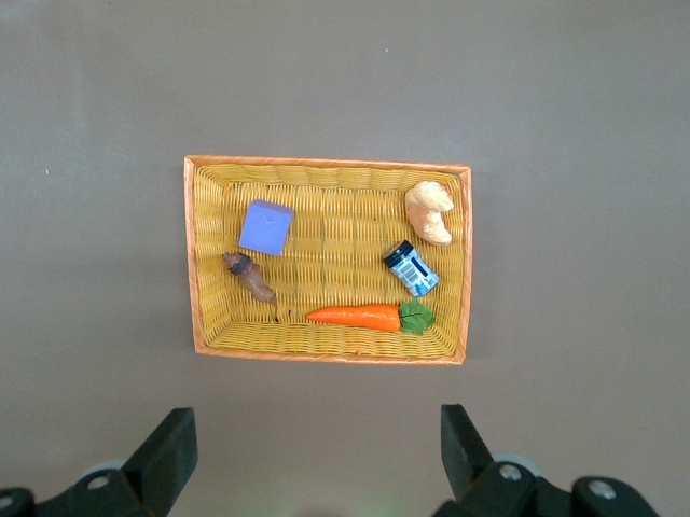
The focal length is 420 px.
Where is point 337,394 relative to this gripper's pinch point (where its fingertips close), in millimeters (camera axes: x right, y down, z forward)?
(-5, 158, 510)

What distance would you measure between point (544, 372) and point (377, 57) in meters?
0.55

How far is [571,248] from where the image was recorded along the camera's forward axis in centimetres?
63.9

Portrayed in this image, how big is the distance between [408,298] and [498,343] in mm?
164

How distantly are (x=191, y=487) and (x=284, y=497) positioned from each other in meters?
0.16

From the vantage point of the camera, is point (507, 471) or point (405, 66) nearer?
point (507, 471)

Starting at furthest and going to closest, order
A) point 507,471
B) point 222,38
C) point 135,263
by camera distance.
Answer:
point 135,263, point 222,38, point 507,471

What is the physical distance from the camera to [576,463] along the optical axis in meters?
0.69

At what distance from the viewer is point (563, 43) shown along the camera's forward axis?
1.970 feet

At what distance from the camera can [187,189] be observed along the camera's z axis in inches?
22.26

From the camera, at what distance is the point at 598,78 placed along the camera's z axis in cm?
60.5

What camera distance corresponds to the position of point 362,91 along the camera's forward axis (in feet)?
2.01

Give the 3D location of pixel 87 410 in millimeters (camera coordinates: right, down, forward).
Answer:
(-429, 249, 683)

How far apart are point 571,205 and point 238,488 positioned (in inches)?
27.81

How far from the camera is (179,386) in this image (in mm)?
675

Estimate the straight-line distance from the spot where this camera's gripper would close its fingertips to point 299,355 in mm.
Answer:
451

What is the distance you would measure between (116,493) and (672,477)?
889 millimetres

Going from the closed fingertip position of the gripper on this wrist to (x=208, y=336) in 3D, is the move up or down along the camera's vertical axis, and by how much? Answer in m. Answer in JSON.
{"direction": "down", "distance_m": 0.052}

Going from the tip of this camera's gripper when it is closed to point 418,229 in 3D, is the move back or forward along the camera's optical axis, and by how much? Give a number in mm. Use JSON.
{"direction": "forward", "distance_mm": 437}

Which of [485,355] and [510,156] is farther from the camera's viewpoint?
[485,355]

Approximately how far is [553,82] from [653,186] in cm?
22.1

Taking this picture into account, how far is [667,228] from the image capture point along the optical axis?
63.3cm

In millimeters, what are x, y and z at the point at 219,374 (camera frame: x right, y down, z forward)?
(-207, 184, 672)

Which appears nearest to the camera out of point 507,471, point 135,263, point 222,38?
point 507,471

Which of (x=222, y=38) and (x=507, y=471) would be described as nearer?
(x=507, y=471)

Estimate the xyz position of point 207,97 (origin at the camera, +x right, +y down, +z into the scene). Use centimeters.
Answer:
(-20.8, -24.2, 61.6)

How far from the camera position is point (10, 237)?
0.65 metres
